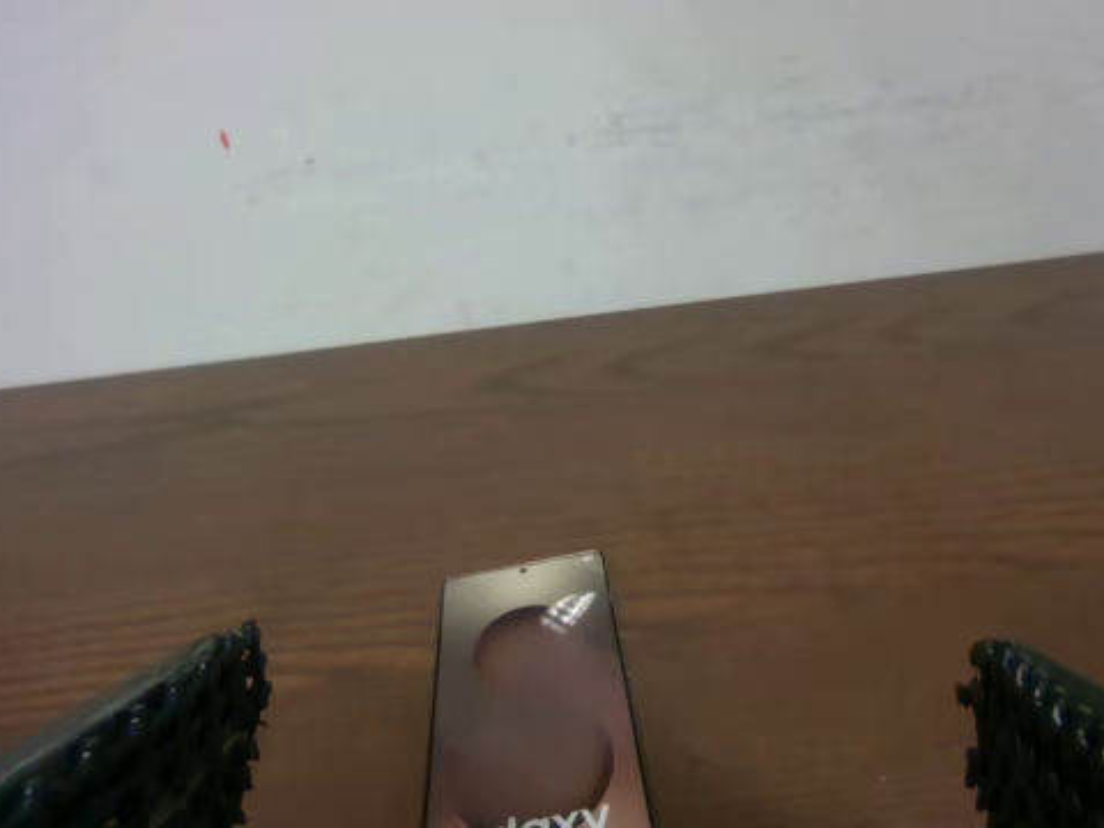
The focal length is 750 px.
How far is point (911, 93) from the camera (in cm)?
57.6
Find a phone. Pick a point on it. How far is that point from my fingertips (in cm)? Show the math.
Where the fingertips would meet: at (627, 680), depth ≈ 9.5 cm
Phone: at (532, 739), depth ≈ 28.0 cm
Ahead = object depth − fingertip depth = 28.0 − 9.5 = 18.5 cm
Right of the fingertips ≈ -3.7 cm
Down from the fingertips ≈ 8.8 cm
Straight-line distance = √(ahead² + right² + down²) = √(18.5² + (-3.7)² + 8.8²) = 20.8 cm
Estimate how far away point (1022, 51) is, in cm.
57.3
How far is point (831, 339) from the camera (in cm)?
55.3
